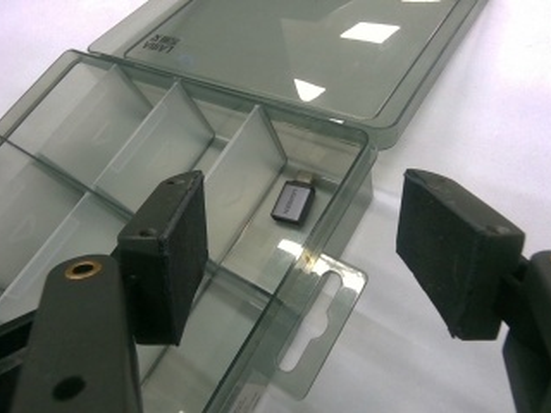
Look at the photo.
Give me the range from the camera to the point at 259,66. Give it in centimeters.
22.5
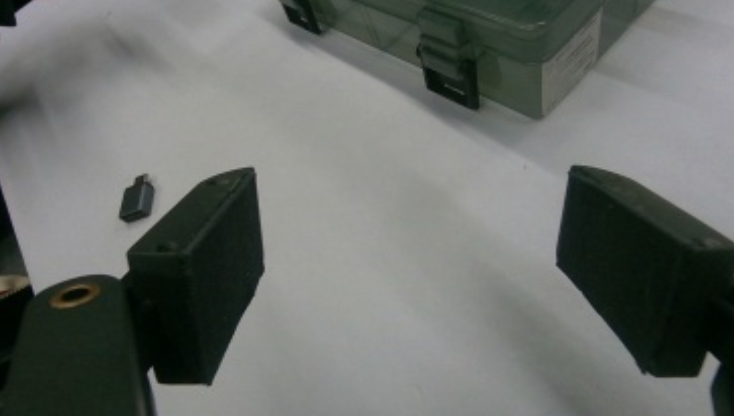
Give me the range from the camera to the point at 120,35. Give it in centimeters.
34.8
